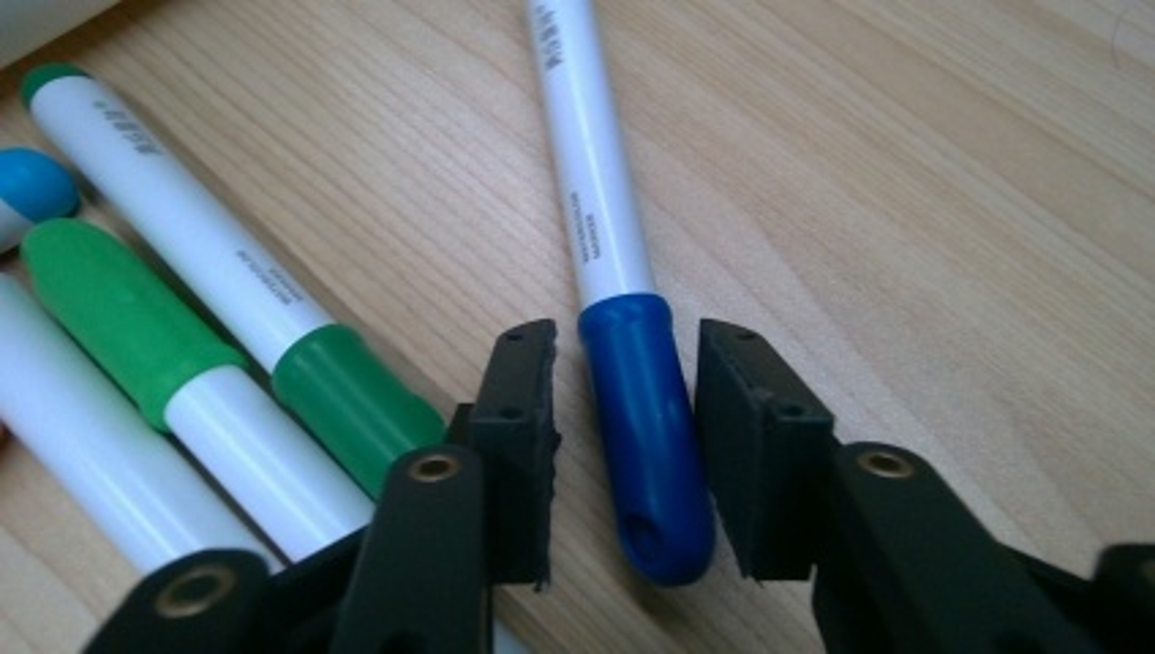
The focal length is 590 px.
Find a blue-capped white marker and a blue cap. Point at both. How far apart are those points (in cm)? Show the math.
Blue-capped white marker: pixel (36, 189), depth ~ 11.4 cm
Blue cap: pixel (663, 510), depth ~ 8.0 cm
Gap in the image plane ~ 12.8 cm
Depth gap = 11.4 - 8.0 = 3.4 cm
Total distance = sqrt(gap in the image plane**2 + depth gap**2) = sqrt(12.8**2 + 3.4**2) = 13.2 cm
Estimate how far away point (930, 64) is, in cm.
14.4
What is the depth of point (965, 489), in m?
0.109
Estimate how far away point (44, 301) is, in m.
0.106
